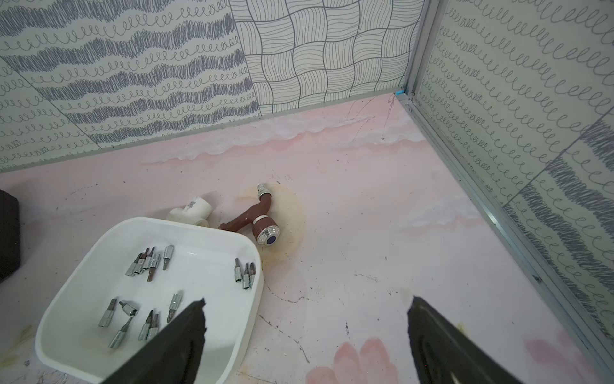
Question: How far ahead of your fingertips is the brown tap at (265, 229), counting only the way the gripper faces in millimetres?
Answer: 194 millimetres

Question: How much do the fingers need to go left or right to get in line with the white storage box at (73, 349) in millimetres?
Answer: left 276 millimetres

Question: left or right of the gripper, the brown tap?
Answer: left

Question: would 60 millimetres of forward travel leave the gripper short of the white storage box
Answer: yes

Question: Along the gripper frame's vertical axis, how far is the white storage box from where the gripper points in millimetres?
Answer: down 189 millimetres

